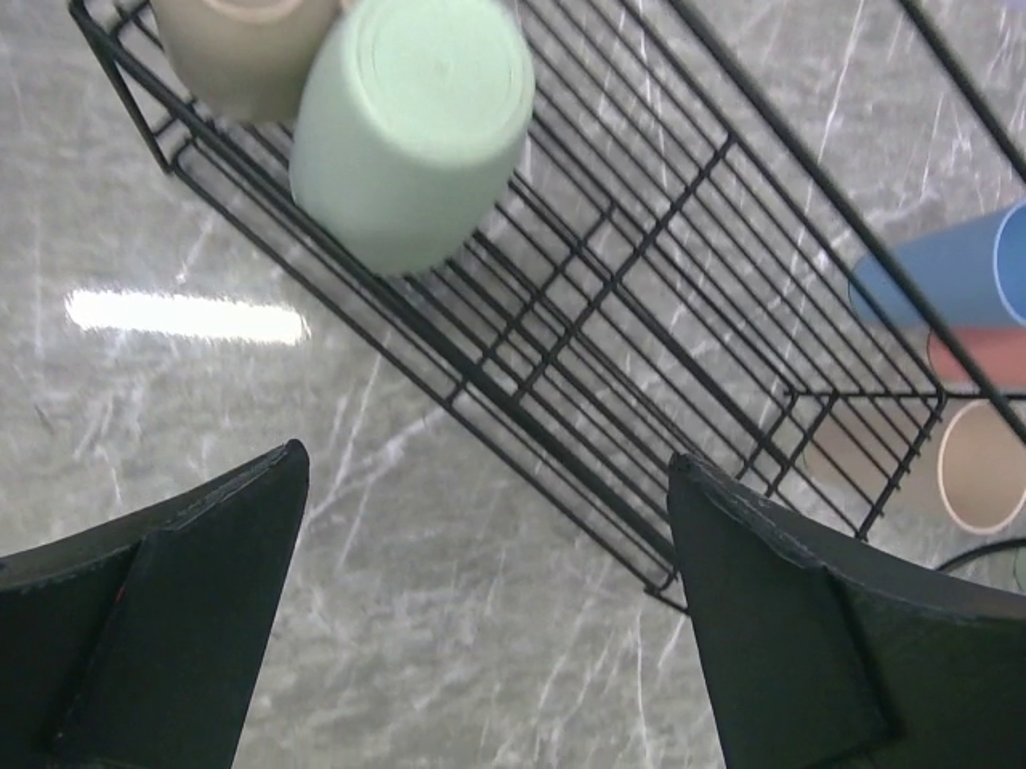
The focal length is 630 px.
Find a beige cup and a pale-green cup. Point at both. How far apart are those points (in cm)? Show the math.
Beige cup: pixel (967, 473), depth ≈ 44.6 cm
Pale-green cup: pixel (419, 95), depth ≈ 16.0 cm
Difference across the image ≈ 37.7 cm
Depth difference = 44.6 − 16.0 = 28.6 cm
Distance = √(difference across the image² + depth difference²) = √(37.7² + 28.6²) = 47.3 cm
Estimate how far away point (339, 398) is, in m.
0.394
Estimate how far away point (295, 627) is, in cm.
38.7
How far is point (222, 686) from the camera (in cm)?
10.9
